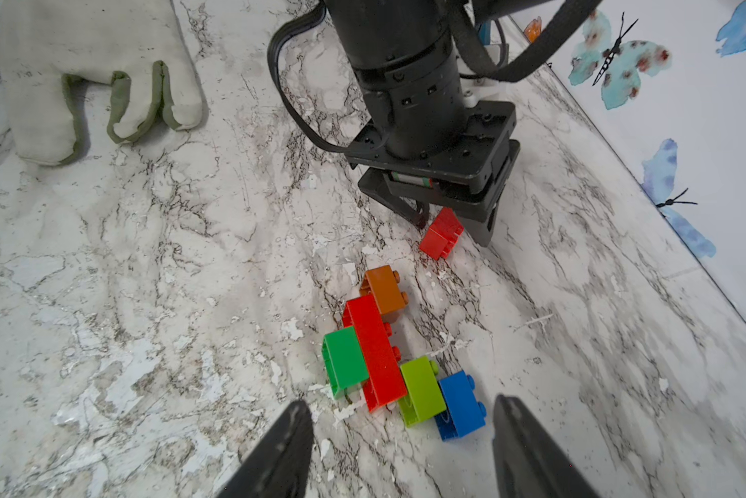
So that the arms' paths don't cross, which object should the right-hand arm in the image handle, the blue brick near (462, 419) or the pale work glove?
the blue brick
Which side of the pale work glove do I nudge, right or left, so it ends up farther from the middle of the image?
right
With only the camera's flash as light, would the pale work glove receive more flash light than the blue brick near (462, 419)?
no
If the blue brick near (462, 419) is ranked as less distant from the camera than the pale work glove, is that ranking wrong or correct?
correct
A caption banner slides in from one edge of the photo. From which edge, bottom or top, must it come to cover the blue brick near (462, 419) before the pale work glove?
bottom
